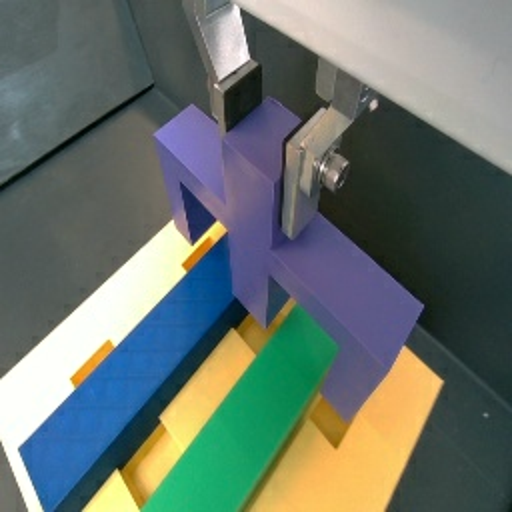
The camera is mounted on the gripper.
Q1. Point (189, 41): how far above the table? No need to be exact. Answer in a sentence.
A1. Point (189, 41) is 9 cm above the table.

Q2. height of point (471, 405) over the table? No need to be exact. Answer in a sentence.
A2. Relative to the table, the height of point (471, 405) is 0 cm.

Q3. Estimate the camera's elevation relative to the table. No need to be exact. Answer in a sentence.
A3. The lens's height over the table is 27 cm.

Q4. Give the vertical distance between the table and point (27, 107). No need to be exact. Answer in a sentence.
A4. Point (27, 107) is 4 cm above the table.

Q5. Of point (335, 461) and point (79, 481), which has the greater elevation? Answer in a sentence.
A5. The one that's higher is point (79, 481).

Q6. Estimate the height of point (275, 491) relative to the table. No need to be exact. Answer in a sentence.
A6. Point (275, 491) is 5 cm above the table.

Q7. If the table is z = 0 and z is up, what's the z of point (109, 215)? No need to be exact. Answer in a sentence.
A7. Point (109, 215) is 0 cm above the table.

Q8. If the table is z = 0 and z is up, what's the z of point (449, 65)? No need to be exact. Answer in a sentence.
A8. Measured up from the table, point (449, 65) is at 24 cm.

